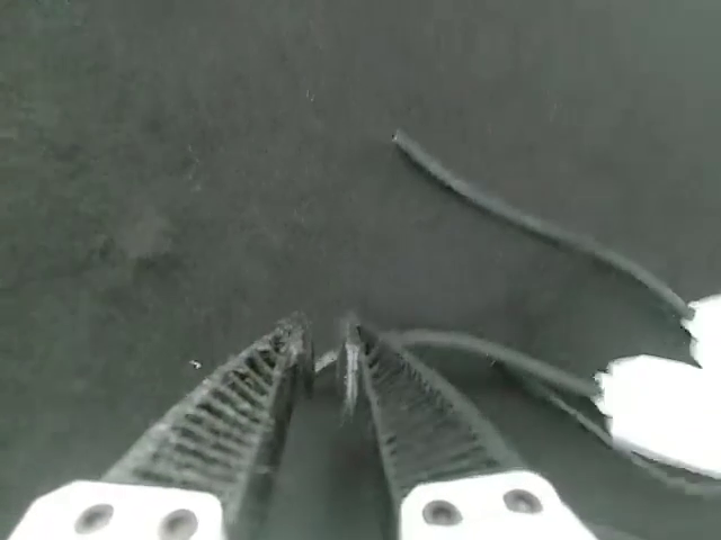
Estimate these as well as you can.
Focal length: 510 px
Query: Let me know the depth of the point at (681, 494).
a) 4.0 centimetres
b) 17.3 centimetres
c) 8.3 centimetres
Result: b
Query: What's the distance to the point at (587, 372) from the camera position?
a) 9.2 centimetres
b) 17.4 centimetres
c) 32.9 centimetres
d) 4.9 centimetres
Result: b
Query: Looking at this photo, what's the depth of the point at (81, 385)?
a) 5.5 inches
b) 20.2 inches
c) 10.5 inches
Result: a
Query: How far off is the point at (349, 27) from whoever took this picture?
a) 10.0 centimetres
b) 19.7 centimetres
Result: b
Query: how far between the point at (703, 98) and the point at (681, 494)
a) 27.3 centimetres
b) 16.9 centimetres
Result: b
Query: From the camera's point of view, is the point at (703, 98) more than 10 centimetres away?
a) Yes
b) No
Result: a
